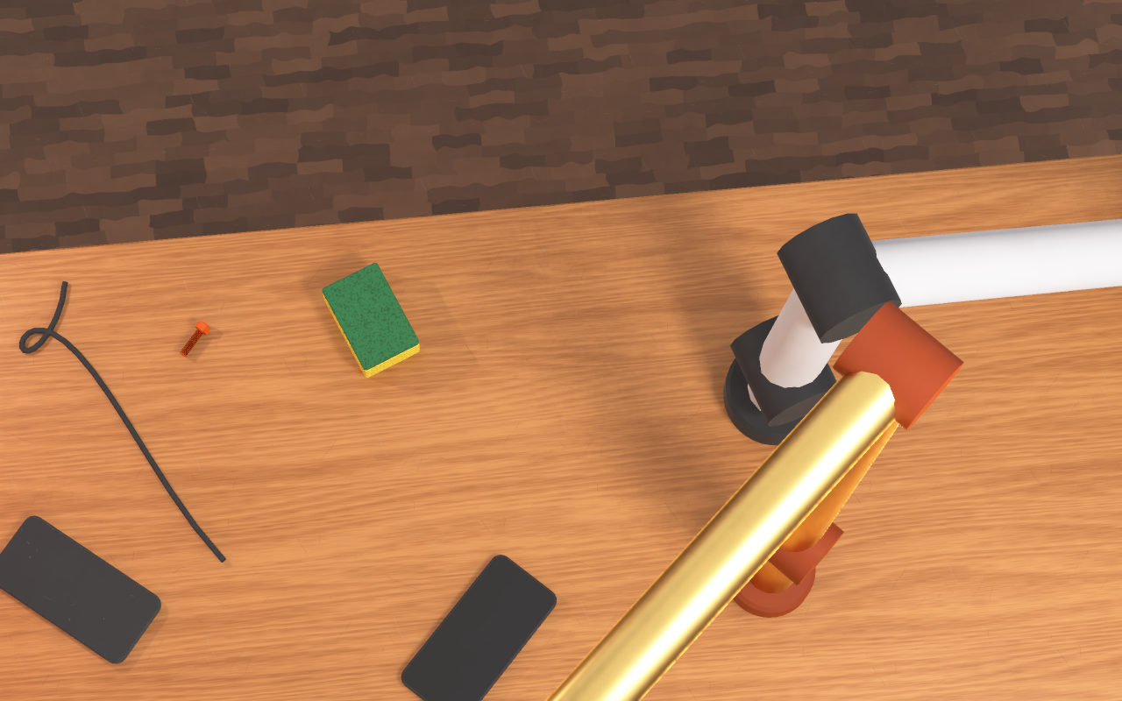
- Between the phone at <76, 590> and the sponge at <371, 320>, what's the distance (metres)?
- 0.38 m
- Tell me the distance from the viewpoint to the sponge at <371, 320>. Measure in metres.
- 2.44 m
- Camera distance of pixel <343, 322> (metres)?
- 2.44 m
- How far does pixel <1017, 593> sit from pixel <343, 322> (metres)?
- 0.70 m
